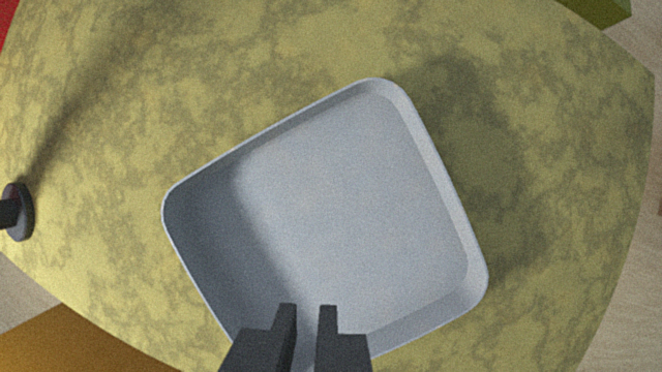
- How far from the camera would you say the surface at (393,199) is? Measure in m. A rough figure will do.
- 0.28 m.
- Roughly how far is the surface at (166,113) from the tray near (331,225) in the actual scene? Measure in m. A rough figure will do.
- 0.20 m.
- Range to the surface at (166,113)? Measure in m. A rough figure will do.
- 0.29 m.
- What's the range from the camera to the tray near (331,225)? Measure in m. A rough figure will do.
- 0.28 m.
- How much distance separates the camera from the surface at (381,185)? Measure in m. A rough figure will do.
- 0.28 m.
